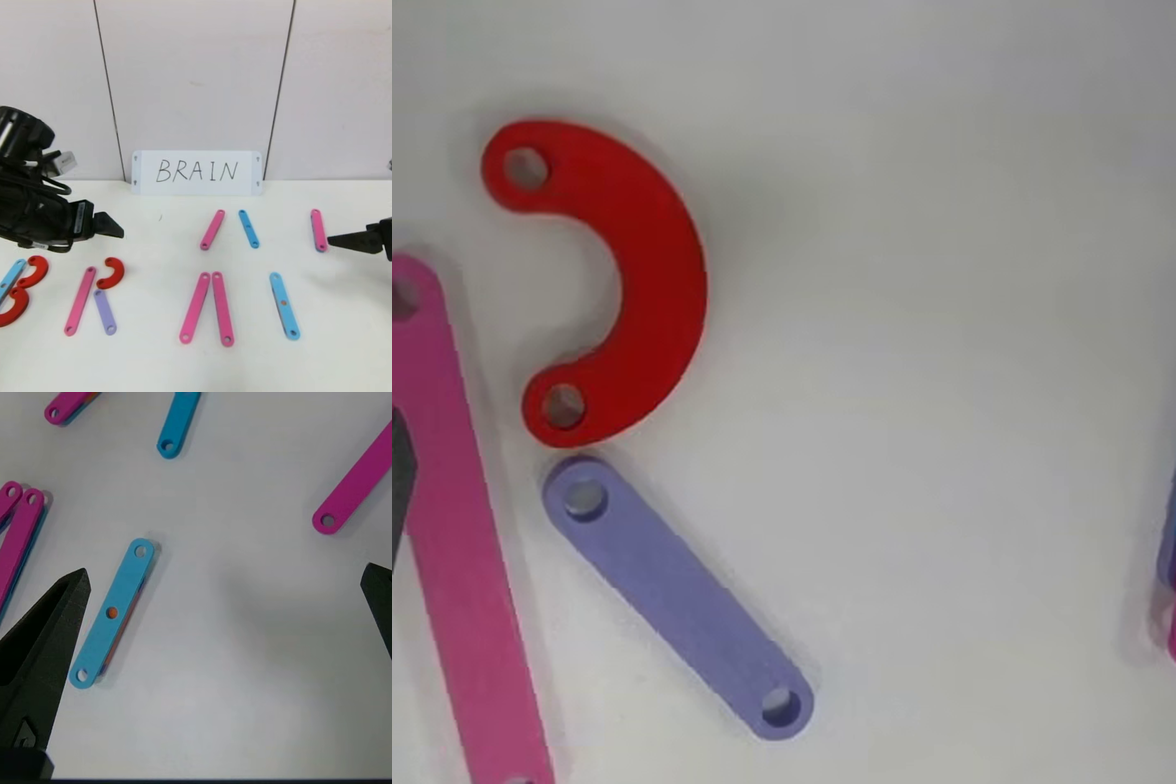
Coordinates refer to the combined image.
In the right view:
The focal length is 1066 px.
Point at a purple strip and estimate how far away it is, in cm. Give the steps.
Position in the image: (679, 594)
Opposite edges: (650, 625), (708, 568)
Apparent size = sqrt((708 - 650)^2 + (625 - 568)^2) = 81 px
True size ≈ 1.9 cm
Distance = focal length * true size / apparent size = 1066 * 1.9 / 81 = 25.0 cm
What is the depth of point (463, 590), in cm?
23.1
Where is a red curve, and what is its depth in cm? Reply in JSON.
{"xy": [640, 290], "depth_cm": 23.1}
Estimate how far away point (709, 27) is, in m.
0.232
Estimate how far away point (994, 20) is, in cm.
25.2
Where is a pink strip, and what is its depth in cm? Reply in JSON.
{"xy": [451, 535], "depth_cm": 22.8}
